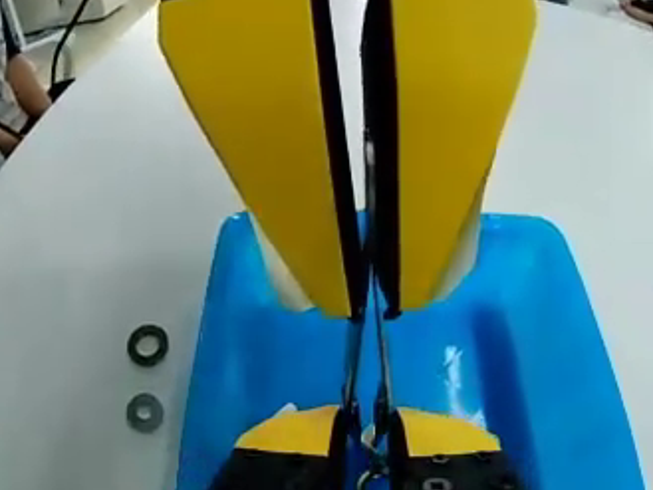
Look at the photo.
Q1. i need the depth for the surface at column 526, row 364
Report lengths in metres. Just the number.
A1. 0.143

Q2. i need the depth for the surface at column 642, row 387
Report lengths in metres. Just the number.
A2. 0.144

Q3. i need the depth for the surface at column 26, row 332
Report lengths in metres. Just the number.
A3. 0.164

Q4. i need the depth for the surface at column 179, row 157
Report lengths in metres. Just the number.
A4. 0.247

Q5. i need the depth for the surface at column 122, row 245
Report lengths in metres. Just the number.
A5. 0.201

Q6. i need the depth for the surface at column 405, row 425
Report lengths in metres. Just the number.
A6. 0.093

